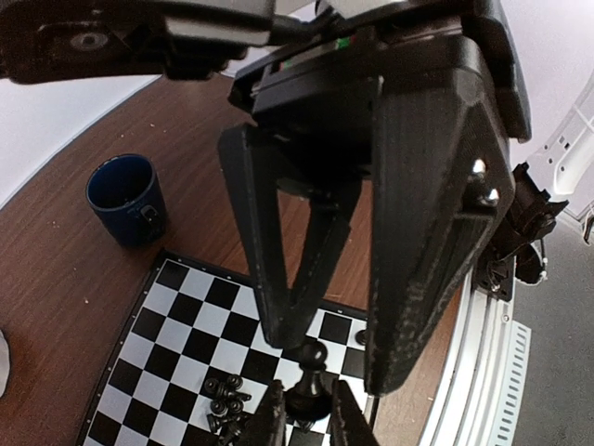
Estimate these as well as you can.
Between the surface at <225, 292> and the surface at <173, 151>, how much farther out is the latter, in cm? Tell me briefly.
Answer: Roughly 13.6 centimeters.
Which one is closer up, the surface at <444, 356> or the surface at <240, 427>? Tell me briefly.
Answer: The closer one is the surface at <240, 427>.
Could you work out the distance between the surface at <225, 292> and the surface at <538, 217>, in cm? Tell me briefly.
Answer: Straight line: 38.4 centimeters.
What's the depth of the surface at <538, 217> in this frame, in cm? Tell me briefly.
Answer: I'd say 31.3 centimeters.
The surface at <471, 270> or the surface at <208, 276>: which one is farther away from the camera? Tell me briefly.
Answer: Looks like the surface at <471, 270>.
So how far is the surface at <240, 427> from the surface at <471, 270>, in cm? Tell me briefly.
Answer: It comes to 35.8 centimeters.
